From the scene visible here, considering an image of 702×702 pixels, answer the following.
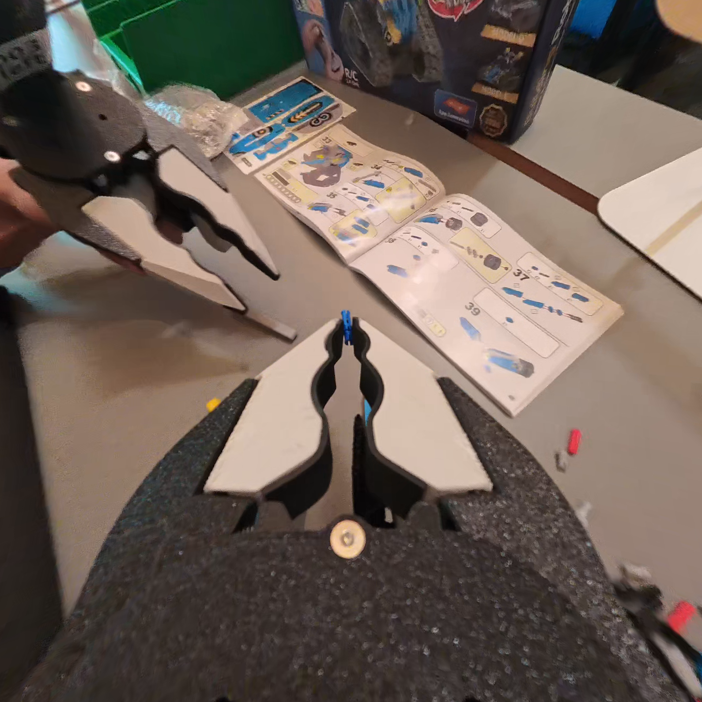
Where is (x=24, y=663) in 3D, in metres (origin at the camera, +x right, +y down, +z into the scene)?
(-0.184, 0.176, 0.166)

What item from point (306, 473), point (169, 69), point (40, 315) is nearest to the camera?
point (306, 473)

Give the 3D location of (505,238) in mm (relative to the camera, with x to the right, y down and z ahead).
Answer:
(135, -98, 258)

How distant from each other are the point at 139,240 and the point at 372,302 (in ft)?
0.55

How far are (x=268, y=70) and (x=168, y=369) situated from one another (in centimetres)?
46.3

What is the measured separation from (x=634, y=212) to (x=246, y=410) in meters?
0.36

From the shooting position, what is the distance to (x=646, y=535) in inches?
6.67

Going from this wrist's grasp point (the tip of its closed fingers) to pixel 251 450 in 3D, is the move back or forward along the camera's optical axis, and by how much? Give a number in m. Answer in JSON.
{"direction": "back", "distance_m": 0.081}

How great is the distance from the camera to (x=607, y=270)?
0.800ft

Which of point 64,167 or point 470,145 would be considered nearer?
point 64,167

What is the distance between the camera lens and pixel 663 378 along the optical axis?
0.20m

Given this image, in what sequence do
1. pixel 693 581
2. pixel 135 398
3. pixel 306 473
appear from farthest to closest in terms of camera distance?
pixel 135 398
pixel 693 581
pixel 306 473

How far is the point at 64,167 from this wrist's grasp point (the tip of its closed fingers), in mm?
179

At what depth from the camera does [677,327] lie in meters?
0.22

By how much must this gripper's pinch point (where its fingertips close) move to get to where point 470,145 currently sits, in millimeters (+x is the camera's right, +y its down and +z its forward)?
(134, -213, 175)

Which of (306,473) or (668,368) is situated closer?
(306,473)

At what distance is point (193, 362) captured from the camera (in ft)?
0.83

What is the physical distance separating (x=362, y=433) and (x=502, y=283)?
0.553 ft

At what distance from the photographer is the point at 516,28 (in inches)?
9.56

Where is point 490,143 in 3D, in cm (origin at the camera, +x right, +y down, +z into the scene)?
(15.4, -22.8, 32.5)

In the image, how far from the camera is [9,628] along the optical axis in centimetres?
17.1

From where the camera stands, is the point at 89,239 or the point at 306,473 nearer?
the point at 306,473

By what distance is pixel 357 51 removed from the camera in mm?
354

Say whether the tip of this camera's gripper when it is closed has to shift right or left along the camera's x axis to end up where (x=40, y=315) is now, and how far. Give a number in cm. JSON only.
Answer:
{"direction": "left", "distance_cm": 31.3}

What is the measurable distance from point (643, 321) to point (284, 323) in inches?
11.12

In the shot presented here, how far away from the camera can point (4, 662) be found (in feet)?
0.54

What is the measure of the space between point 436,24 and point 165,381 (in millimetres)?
411
